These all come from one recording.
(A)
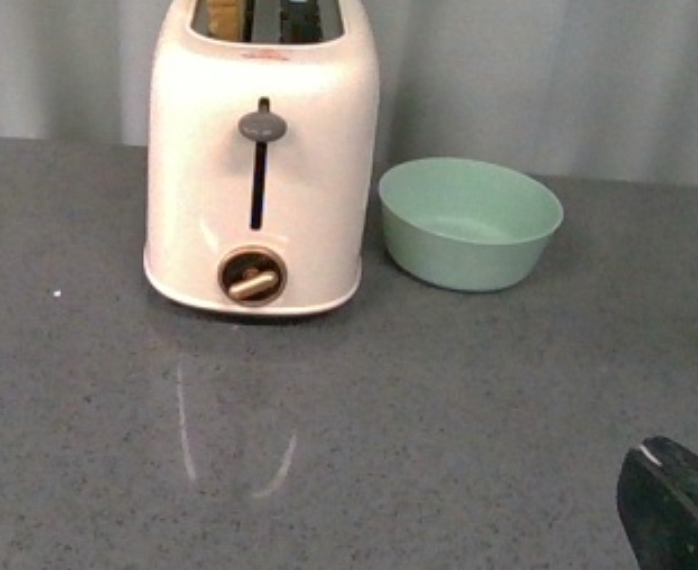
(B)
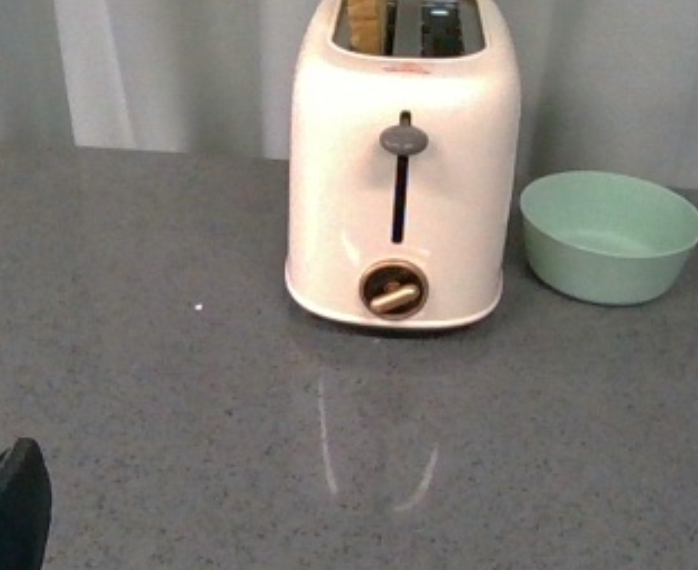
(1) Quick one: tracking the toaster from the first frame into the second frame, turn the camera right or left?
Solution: right
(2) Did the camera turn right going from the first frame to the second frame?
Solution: no
